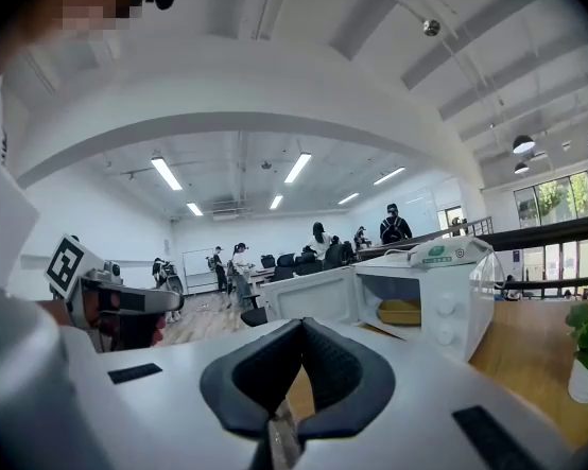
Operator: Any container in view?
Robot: Yes
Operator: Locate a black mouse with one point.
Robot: Not in view
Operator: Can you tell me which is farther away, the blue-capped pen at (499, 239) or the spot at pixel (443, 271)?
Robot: No blue-capped pen visible
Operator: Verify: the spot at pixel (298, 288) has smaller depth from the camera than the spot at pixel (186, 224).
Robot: Yes
